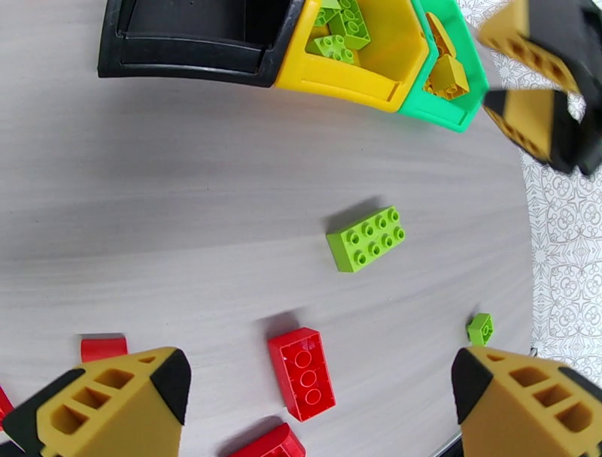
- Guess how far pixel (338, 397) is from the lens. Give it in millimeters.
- 234 mm
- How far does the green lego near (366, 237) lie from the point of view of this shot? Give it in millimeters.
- 242 mm
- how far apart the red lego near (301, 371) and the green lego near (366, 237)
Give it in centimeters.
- 11.1 cm
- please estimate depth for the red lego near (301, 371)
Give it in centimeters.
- 19.9 cm
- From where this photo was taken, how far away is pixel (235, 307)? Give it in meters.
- 0.199 m
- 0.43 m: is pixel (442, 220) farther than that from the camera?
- no
